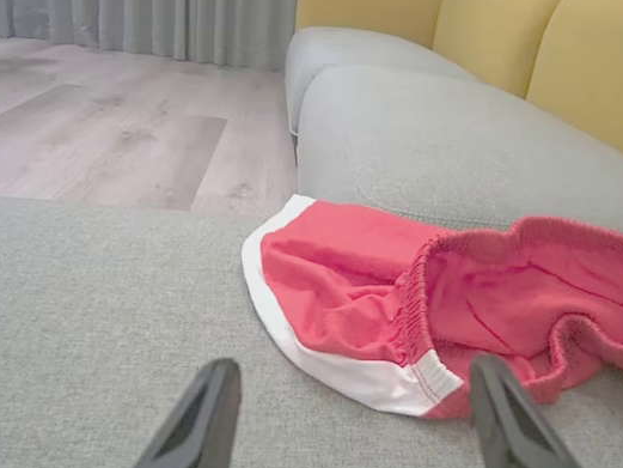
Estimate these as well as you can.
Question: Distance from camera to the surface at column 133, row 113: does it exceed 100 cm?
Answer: Yes.

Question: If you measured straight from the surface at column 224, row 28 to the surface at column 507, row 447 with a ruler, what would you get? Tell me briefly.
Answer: Somewhere around 386.4 cm.

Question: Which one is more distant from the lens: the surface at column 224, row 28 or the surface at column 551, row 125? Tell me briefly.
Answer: Probably the surface at column 224, row 28.

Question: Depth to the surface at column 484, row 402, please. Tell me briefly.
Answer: Roughly 9.5 cm from the viewpoint.

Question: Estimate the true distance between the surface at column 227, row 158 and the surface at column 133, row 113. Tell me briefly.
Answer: Best guess: 61.9 cm.

